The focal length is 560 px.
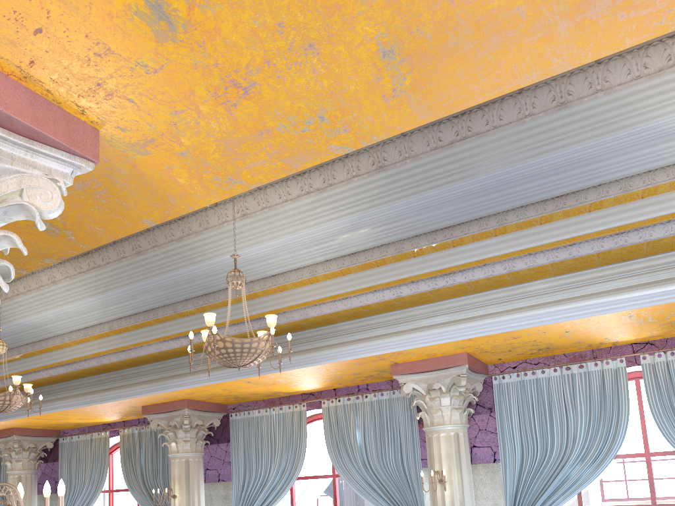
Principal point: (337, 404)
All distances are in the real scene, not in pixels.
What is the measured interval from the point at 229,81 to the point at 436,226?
4059 mm

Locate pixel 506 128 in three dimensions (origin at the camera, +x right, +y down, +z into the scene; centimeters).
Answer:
(149, -245, 499)

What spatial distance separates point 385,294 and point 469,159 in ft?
5.89

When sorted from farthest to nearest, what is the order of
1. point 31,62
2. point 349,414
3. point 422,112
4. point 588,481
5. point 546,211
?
point 349,414 > point 588,481 > point 546,211 > point 422,112 > point 31,62

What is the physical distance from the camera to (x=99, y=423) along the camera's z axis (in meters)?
11.8

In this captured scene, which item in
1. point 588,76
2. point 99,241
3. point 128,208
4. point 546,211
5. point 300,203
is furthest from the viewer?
point 300,203

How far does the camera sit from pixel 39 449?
12300mm

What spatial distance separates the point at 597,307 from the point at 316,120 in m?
4.32

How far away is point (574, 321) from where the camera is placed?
5.96 metres

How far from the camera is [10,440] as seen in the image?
11.9 meters

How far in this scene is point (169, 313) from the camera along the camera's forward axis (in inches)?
303

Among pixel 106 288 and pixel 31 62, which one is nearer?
pixel 31 62

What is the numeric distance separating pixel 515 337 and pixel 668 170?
221 centimetres

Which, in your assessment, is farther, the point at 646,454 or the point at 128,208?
the point at 646,454

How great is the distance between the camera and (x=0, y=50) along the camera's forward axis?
6.36 ft

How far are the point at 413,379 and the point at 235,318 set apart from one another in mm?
2482

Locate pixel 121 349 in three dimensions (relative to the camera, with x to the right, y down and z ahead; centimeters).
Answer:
(-326, -83, 853)

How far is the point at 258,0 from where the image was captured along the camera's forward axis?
181cm

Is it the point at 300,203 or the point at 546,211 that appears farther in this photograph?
the point at 300,203

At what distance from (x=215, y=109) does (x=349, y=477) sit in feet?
23.1

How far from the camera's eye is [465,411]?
7.56 m

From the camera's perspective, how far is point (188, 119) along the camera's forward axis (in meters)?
2.36

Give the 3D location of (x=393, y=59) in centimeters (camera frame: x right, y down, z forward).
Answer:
(21, -128, 209)
